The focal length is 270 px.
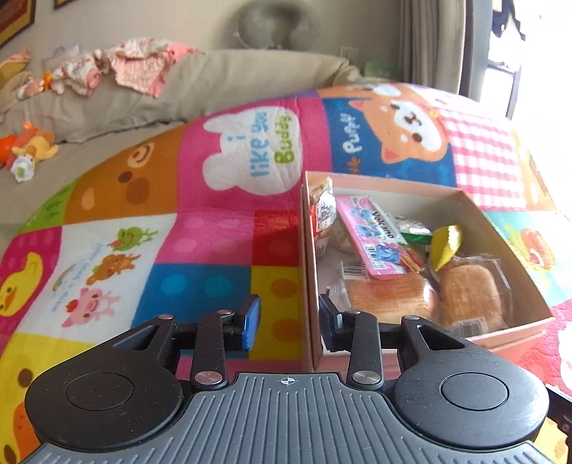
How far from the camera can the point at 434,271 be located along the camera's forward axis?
0.630 feet

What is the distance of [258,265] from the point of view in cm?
25.3

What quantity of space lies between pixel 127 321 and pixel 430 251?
265 mm

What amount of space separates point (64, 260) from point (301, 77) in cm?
88.5

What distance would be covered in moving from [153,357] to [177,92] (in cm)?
101.0

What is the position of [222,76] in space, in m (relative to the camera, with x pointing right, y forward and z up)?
(-0.229, 0.809, 0.566)

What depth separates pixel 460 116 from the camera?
14.33 inches

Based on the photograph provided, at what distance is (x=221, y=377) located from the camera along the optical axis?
0.060m

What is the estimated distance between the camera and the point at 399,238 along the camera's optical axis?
0.685ft

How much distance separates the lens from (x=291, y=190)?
0.329m

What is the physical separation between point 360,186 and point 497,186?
0.299 m

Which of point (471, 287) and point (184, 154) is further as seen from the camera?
point (184, 154)

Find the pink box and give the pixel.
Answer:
(307, 271)

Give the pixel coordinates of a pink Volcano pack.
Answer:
[379, 236]

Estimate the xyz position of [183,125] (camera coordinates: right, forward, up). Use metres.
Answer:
(-0.159, 0.361, 0.168)

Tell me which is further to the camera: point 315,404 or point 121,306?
point 121,306

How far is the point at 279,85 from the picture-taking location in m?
0.835

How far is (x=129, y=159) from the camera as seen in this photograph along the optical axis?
1.063 ft
